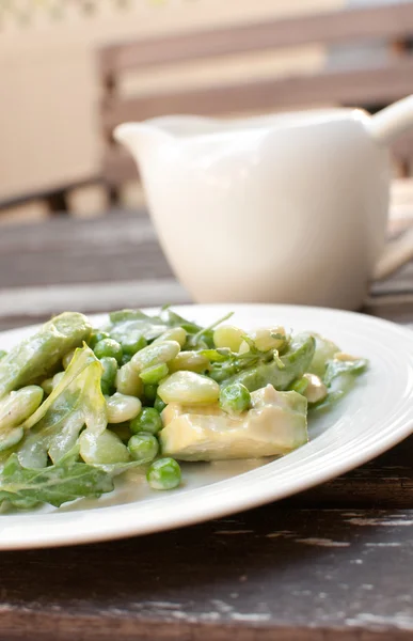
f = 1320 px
Question: What is the Euclidean distance between the white bean located at x=188, y=388 and pixel x=269, y=369? No need to be exact.
Answer: It's about 34 mm.

Question: Say the depth of the white bean located at x=188, y=388. No need to be exact.
Answer: Its depth is about 409 mm.

Question: Is pixel x=352, y=281 nearer the camera than pixel x=210, y=396 is?
Answer: No.

Question: Is it more than 300 mm from the camera to pixel x=269, y=369?
Answer: Yes.

Question: If I'm looking through this camera, how far away is pixel x=35, y=377? No need to be exact.
Answer: Roughly 437 mm from the viewpoint.

